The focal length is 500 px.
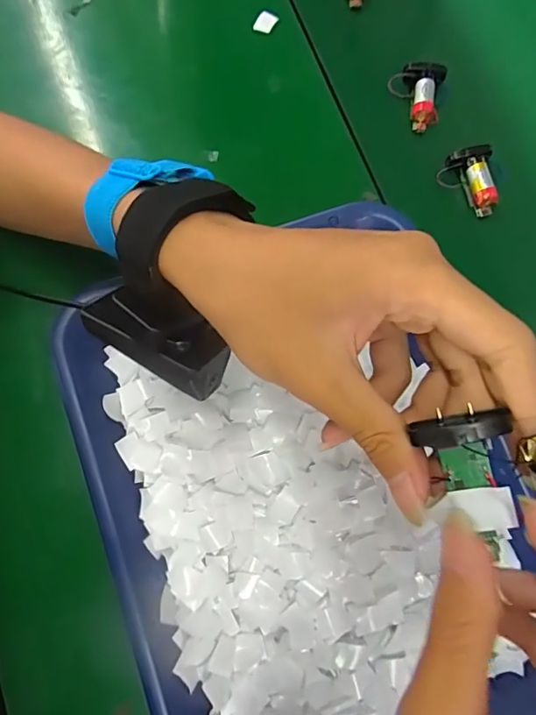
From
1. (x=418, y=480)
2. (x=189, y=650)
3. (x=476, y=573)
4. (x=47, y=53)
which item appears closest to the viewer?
(x=476, y=573)

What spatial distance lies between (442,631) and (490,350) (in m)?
0.09

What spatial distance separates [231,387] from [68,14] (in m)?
0.34

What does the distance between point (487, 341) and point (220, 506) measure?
0.21 m

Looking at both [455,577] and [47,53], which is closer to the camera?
[455,577]

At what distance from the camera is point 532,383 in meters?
0.16

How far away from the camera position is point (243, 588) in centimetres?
30.0

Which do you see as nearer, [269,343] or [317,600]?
[269,343]

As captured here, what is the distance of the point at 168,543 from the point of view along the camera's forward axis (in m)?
0.30

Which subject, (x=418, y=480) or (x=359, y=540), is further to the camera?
(x=359, y=540)

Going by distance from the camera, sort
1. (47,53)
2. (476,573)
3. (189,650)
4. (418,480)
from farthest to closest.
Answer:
1. (47,53)
2. (189,650)
3. (418,480)
4. (476,573)

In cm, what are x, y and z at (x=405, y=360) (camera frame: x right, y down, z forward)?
(5.6, 0.1, 20.3)

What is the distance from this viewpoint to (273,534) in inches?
12.10

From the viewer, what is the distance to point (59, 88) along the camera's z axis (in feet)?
1.28

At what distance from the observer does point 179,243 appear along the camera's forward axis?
7.69 inches

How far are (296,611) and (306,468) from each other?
8.4cm

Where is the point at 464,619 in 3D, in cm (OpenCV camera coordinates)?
(5.7, 7.5, 14.3)

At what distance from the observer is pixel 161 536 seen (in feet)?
0.99

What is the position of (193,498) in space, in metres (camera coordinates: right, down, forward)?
(-0.046, 0.087, 0.309)

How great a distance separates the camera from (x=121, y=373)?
0.34 meters

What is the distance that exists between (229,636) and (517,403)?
0.737 ft

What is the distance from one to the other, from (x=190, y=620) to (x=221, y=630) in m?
0.02

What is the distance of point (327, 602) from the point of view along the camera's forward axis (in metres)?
0.30
